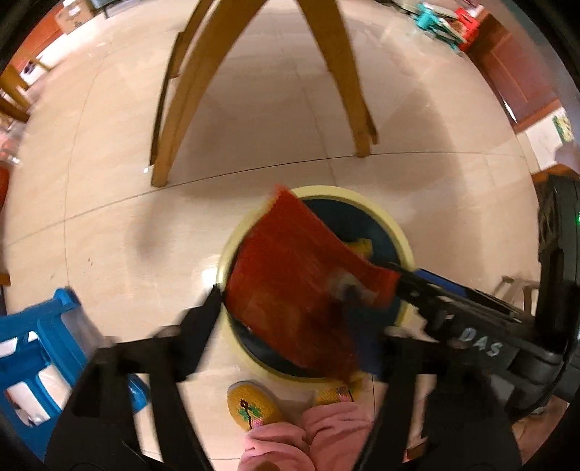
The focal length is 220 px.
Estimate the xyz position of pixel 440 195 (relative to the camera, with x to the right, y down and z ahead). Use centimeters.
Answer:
(47.7, -10.4, 56.3)

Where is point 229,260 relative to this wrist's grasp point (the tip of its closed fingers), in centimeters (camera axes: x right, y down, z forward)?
(-5.8, -0.1, 9.7)

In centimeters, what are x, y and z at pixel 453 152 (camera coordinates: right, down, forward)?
(60.9, -27.6, 60.4)

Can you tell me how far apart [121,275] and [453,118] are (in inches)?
49.03

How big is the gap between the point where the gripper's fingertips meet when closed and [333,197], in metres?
0.14

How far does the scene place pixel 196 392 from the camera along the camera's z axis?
0.41 meters

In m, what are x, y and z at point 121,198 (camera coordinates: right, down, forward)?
(-0.416, -0.076, 0.454)

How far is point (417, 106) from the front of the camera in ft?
2.00

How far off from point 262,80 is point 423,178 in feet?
1.82

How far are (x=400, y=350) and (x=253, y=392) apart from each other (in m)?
0.46

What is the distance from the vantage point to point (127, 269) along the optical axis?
1.416 feet

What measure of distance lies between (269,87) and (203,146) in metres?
0.26

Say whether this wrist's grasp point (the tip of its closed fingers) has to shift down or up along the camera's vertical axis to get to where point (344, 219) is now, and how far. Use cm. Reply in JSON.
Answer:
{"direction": "up", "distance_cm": 4.8}

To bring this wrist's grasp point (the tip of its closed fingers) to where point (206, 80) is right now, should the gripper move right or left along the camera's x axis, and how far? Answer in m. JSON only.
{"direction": "left", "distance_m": 0.084}

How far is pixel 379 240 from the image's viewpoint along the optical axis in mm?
277

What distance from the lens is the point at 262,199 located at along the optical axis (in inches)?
19.61

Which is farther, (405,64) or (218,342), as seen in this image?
(405,64)

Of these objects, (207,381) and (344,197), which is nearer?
(344,197)

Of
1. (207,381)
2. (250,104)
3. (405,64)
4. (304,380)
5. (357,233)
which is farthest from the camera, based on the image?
(405,64)

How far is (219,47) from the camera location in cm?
14.8

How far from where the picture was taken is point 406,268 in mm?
245

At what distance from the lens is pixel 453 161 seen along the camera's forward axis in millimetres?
596

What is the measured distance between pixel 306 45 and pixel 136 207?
76.3 cm

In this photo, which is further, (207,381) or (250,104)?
(250,104)

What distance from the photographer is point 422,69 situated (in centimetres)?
67.1

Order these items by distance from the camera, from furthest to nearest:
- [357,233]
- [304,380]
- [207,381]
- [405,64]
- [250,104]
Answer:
[405,64] → [250,104] → [207,381] → [357,233] → [304,380]

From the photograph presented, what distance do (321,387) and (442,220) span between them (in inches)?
23.12
